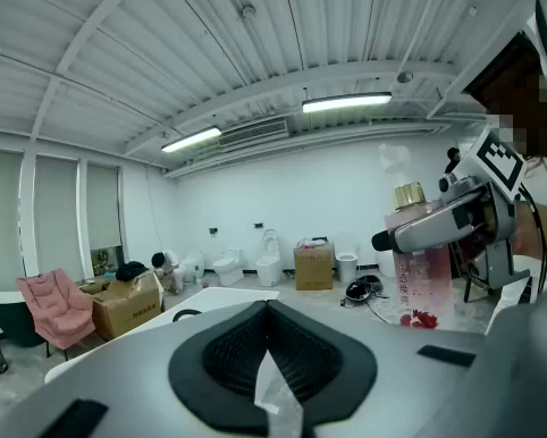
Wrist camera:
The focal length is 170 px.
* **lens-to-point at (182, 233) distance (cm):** 404
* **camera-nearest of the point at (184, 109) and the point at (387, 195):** point at (184, 109)
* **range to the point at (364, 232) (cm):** 305
